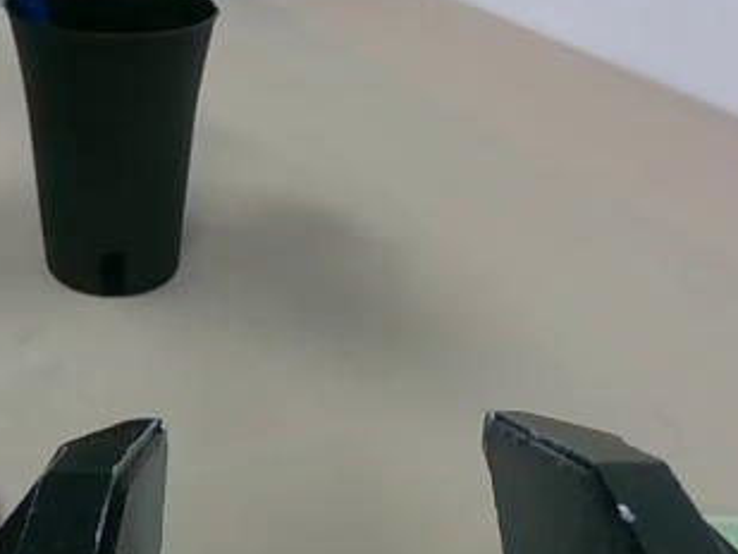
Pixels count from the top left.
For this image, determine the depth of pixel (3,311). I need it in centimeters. approx. 36.6 centimeters
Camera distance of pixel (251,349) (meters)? approx. 0.373 meters
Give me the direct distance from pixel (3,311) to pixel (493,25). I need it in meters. approx. 0.601 meters
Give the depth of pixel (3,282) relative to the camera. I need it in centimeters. approx. 38.4 centimeters
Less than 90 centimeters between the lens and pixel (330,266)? yep
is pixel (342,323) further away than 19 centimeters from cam yep
